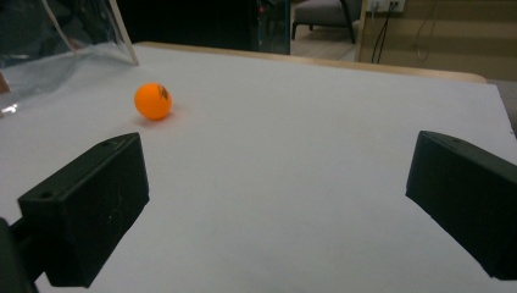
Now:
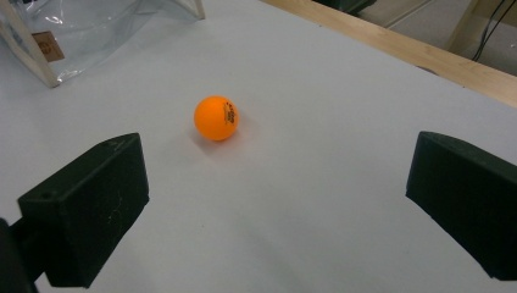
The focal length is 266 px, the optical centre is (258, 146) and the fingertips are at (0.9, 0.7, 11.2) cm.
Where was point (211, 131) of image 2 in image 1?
[149, 109]
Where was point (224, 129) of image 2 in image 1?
[160, 105]
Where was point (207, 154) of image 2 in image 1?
[149, 129]
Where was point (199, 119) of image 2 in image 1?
[138, 100]
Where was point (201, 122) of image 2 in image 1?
[140, 103]
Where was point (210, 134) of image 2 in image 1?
[149, 113]
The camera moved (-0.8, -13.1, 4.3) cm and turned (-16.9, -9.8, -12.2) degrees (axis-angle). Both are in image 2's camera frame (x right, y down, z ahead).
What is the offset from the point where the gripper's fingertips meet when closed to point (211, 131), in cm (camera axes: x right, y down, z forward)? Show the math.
Match in image 1: (149, 109)
Lens distortion: small
Without the rotation = (149, 109) rotated by (16.9, 9.8, 12.2) degrees = (210, 8)
Shift in y = 8 - 131 = -123 px
Pixels from centre = 8 - 146 = -138 px
Depth = (focal length · move down - pixels from centre · move ahead) / shift = (266 · (-13.1) - (-138) · 4.3) / (-123) = (-3484.6 - (-593.4)) / (-123) = -2891.2 / (-123) = 23.5 cm
Right of the camera = (x - centre x) · depth / focal length = (211 - 258) · 23.5 / 266 = -4.2 cm
Down from the camera = (y - centre y) · depth / focal length = (131 - 146) · 23.5 / 266 = -1.3 cm
Offset = (right, down, depth) - fingertips = (-4.2, -1.3, 23.5) - (0.9, 0.7, 11.2) = (-5.1, -2.0, 12.3) cm
Is that point where the fingertips would close? no
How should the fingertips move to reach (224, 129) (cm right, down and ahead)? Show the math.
Match in image 1: (160, 105)
Lens distortion: small
Without the rotation = (160, 105) rotated by (16.9, 9.8, 12.2) degrees = (222, 6)
Shift in y = 6 - 129 = -123 px
Pixels from centre = 6 - 146 = -140 px
Depth = (focal length · move down - pixels from centre · move ahead) / shift = (266 · (-13.1) - (-140) · 4.3) / (-123) = (-3484.6 - (-602)) / (-123) = -2882.6 / (-123) = 23.4 cm
Right of the camera = (x - centre x) · depth / focal length = (224 - 258) · 23.4 / 266 = -3.0 cm
Down from the camera = (y - centre y) · depth / focal length = (129 - 146) · 23.4 / 266 = -1.5 cm
Offset = (right, down, depth) - fingertips = (-3.0, -1.5, 23.4) - (0.9, 0.7, 11.2) = (-3.9, -2.2, 12.2) cm
Is that point where the fingertips would close? no
